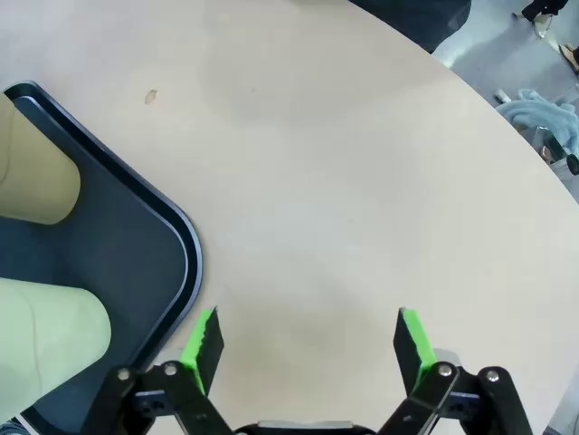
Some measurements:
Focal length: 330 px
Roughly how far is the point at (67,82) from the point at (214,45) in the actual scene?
About 0.166 meters, straight-line.
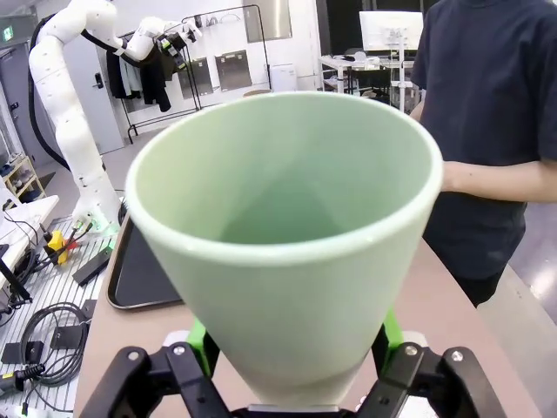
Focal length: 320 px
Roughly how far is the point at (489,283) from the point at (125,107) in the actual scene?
About 4.528 meters, straight-line.
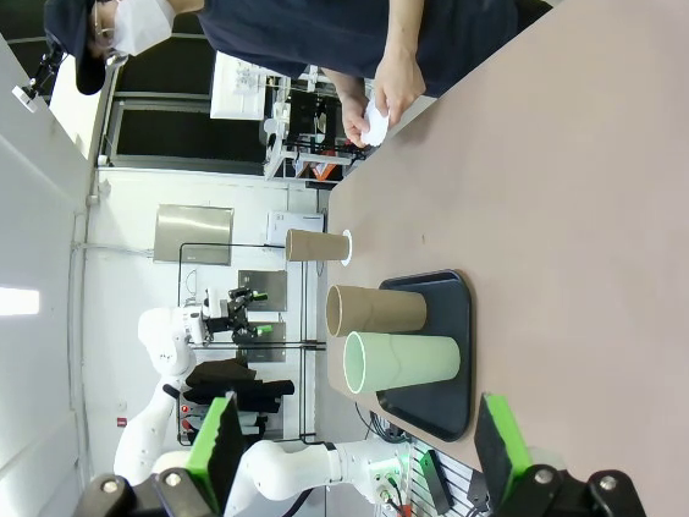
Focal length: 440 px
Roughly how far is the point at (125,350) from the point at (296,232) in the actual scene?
About 3.804 meters, straight-line.
